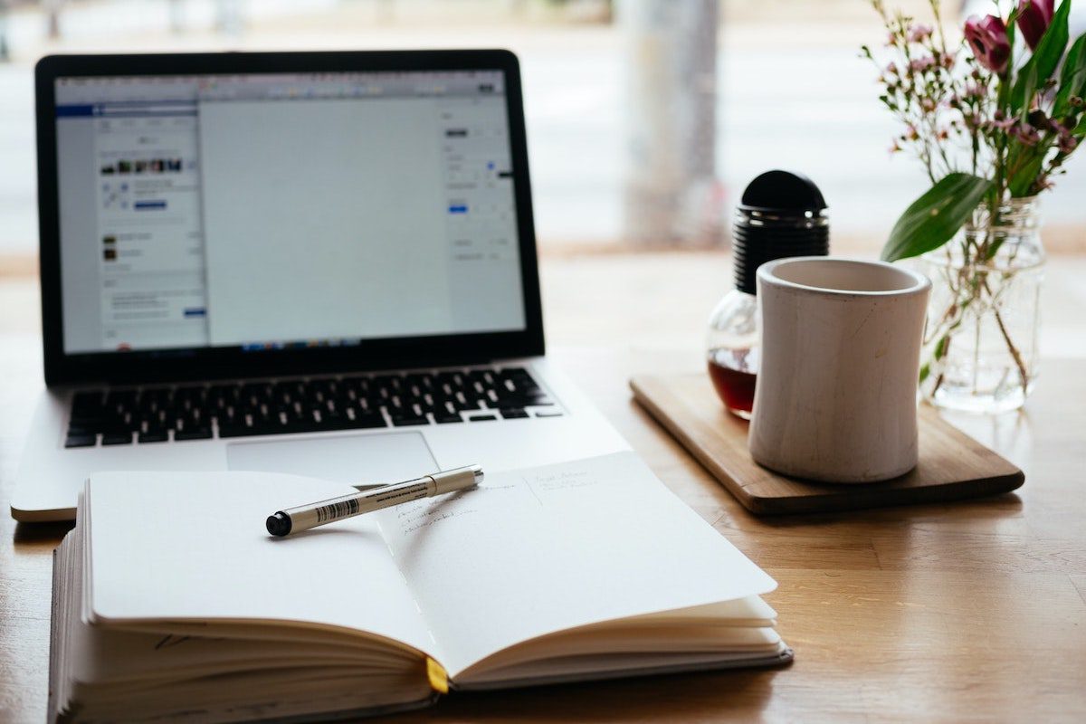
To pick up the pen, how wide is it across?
0.9 cm
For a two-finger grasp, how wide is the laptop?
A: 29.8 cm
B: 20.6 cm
A
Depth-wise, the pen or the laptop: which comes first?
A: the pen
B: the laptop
A
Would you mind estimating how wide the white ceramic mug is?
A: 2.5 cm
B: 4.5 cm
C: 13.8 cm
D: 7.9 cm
D
